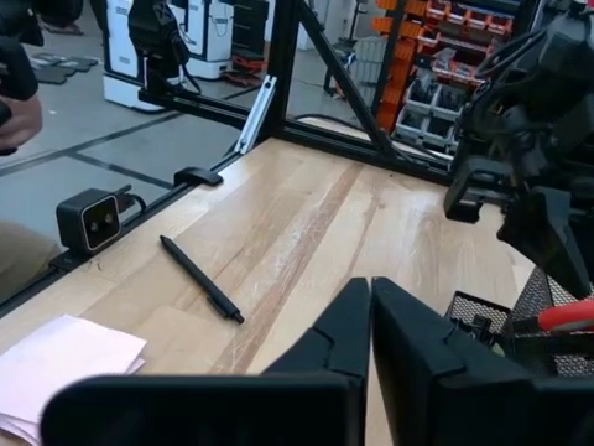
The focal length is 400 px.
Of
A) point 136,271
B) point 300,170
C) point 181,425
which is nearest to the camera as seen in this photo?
point 181,425

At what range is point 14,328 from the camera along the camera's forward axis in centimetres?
30.9

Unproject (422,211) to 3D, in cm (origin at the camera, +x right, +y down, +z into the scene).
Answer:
(18.7, -1.8, 58.2)

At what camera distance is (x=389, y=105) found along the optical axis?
2374 millimetres

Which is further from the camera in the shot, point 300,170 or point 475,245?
point 300,170

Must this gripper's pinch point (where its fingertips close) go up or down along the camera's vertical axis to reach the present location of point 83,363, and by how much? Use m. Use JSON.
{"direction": "down", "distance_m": 0.075}

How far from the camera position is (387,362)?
8.2cm

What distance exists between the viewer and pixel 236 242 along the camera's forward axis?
1.458 ft

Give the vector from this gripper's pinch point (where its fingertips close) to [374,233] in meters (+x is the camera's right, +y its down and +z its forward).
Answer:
(0.080, -0.006, 0.397)

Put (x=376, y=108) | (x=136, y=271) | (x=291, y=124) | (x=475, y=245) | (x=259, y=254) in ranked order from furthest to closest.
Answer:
(x=376, y=108) → (x=291, y=124) → (x=475, y=245) → (x=259, y=254) → (x=136, y=271)

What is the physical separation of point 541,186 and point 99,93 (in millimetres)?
3601

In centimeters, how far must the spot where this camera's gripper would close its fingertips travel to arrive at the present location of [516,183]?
24.2

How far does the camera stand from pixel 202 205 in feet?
1.645

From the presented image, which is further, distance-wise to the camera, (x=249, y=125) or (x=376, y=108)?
(x=376, y=108)

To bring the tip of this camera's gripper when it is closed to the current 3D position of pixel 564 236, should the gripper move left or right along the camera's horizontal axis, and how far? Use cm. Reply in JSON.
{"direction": "right", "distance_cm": 16.6}

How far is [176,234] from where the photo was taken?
1.442ft

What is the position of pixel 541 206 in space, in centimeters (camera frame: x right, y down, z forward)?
(17.7, -1.2, 27.6)

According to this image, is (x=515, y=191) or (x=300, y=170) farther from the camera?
(x=300, y=170)

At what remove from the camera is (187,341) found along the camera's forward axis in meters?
0.320

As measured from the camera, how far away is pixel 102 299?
34.6 cm

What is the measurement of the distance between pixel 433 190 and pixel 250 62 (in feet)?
11.390

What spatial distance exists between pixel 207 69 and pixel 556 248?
3.900 metres

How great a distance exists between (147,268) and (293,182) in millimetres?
270

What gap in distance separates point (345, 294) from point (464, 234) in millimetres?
497

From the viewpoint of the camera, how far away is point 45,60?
3.655m

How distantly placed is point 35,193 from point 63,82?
70.85 inches

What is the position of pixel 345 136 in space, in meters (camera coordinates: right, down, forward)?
(0.094, -0.163, 0.754)
